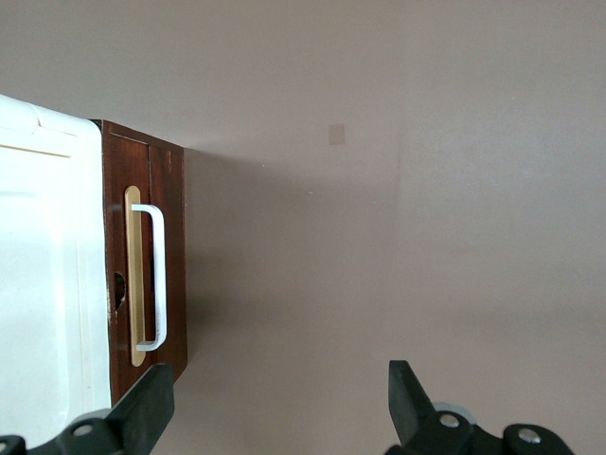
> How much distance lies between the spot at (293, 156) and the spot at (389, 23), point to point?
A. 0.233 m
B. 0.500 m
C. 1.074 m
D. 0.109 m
A
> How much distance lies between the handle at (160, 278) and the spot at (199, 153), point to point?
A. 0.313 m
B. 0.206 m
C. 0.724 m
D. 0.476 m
B
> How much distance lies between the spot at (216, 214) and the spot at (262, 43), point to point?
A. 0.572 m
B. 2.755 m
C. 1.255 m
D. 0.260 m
D
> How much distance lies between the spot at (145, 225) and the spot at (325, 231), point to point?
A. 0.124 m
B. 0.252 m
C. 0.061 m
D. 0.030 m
B
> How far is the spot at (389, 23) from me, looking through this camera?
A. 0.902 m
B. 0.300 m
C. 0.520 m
C
